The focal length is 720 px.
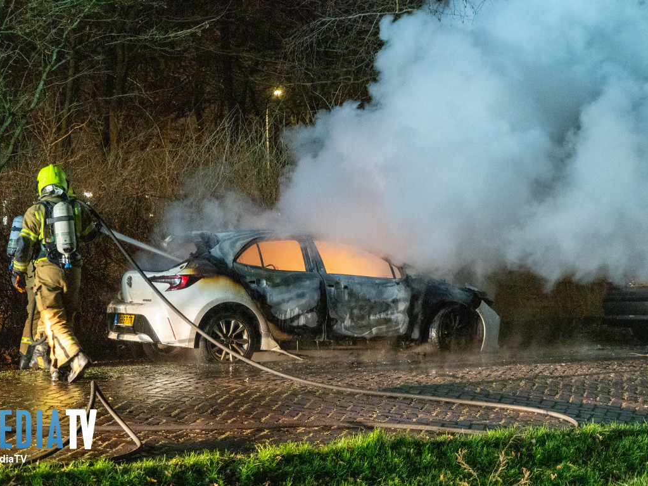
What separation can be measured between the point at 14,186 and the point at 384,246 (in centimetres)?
509

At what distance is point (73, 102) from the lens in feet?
56.4

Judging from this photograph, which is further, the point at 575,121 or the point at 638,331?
the point at 638,331

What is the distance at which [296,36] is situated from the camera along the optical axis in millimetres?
12347

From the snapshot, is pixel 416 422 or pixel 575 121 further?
pixel 575 121

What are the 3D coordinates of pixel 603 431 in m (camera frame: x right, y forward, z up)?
(1.85, 4.77, -1.24)

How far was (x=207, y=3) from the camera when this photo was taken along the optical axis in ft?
63.4

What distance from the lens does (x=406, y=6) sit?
11.3 metres

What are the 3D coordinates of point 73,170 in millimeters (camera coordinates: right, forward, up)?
(-3997, 11391, 1160)

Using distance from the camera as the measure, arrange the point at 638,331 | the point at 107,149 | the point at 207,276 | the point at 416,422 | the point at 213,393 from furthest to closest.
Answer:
the point at 107,149, the point at 638,331, the point at 207,276, the point at 213,393, the point at 416,422

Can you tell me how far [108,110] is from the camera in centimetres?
1898

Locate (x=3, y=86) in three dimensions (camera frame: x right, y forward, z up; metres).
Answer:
(-4.33, 9.64, 2.11)

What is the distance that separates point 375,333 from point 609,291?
4.46 metres

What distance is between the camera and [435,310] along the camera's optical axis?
876cm

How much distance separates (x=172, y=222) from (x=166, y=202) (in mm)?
395

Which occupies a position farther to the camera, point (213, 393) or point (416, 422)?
point (213, 393)

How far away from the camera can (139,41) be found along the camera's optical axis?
38.9 feet

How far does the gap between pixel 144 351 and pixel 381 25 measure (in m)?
4.97

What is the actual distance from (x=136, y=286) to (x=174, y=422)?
9.63ft

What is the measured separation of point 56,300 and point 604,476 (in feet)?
15.4

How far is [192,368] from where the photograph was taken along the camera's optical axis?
25.2 ft

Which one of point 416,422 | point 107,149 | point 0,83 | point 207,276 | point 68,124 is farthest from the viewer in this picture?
point 68,124

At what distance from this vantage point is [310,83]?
43.0 ft
